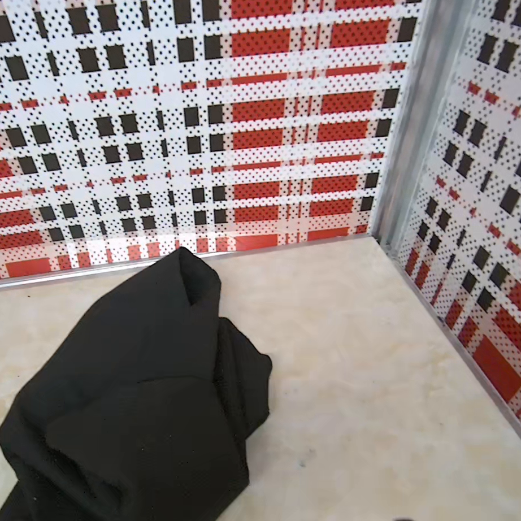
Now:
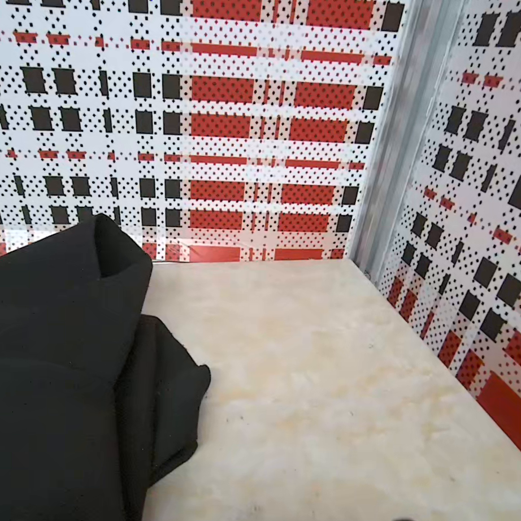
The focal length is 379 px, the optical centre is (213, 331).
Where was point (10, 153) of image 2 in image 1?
[88, 184]
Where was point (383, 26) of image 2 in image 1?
[398, 38]
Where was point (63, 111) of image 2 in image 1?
[128, 146]
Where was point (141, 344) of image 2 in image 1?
[223, 345]
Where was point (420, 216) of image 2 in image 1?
[433, 200]
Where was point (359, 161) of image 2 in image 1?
[379, 151]
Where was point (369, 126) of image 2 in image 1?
[388, 121]
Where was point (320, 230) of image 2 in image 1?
[346, 212]
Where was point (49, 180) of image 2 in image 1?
[119, 200]
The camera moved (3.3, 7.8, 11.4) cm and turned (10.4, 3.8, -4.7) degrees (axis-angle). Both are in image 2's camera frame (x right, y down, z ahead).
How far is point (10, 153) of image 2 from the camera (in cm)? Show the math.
Match in image 1: (88, 184)
Lens distortion: small, but non-square pixels can throw off triangulation
Estimated depth ≈ 42.4 cm
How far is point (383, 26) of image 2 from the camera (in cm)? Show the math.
Match in image 1: (398, 38)
Lens distortion: small, but non-square pixels can throw off triangulation
Estimated depth ≈ 38.7 cm
